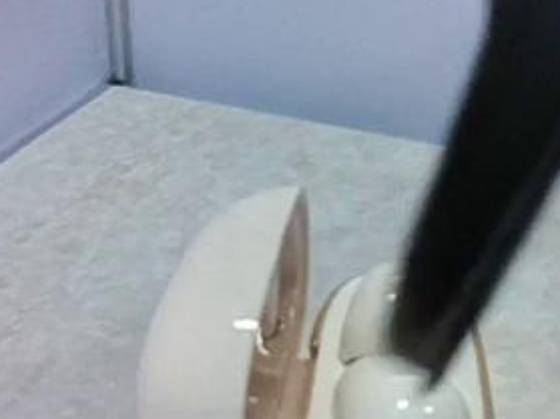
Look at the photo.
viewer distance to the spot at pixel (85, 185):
0.684 m
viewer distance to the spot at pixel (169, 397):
0.066 m
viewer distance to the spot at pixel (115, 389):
0.461 m
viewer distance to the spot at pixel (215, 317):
0.071 m
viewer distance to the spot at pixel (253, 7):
0.832 m
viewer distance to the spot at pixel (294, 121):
0.806 m
